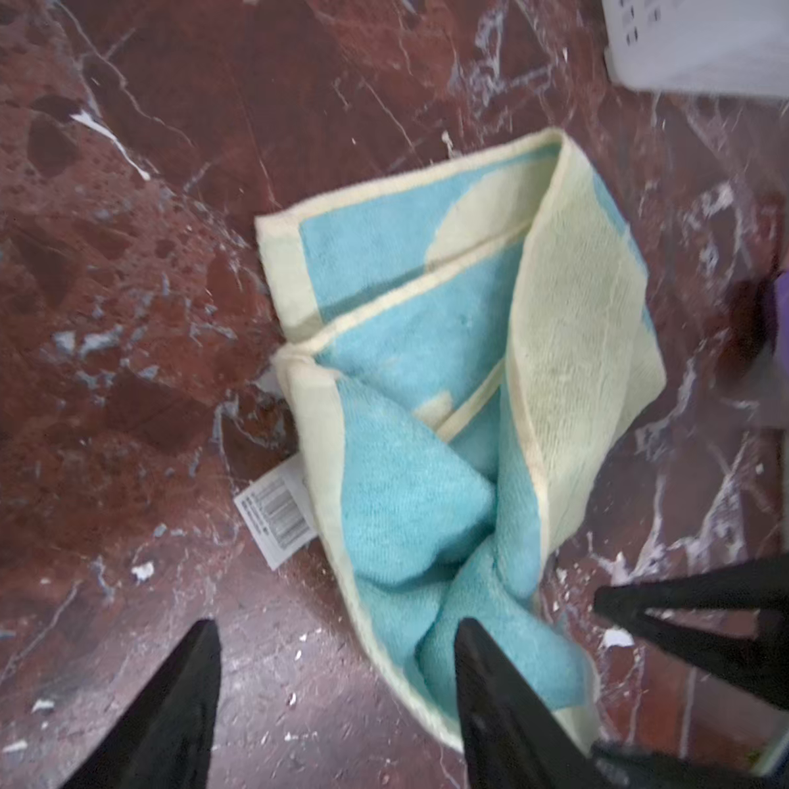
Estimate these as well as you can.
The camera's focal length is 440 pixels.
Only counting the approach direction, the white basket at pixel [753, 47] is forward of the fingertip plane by 21.1 cm.
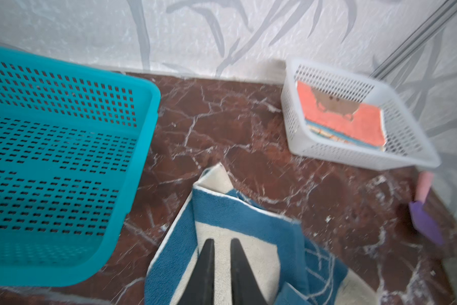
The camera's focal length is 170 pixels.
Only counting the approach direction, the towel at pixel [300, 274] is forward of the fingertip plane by 10.6 cm.
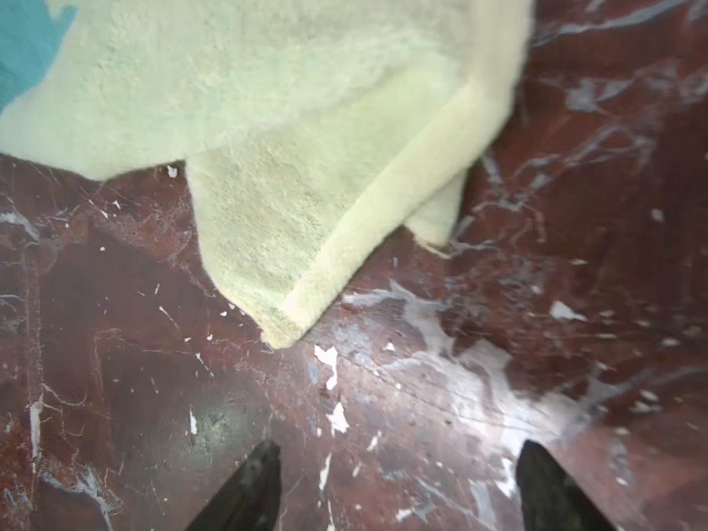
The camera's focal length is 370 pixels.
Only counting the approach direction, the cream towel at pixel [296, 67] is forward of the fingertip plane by 3.8 cm.
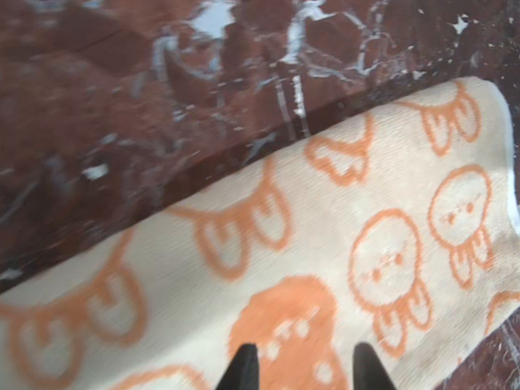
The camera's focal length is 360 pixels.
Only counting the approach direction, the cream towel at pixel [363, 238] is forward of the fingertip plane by 7.2 cm.
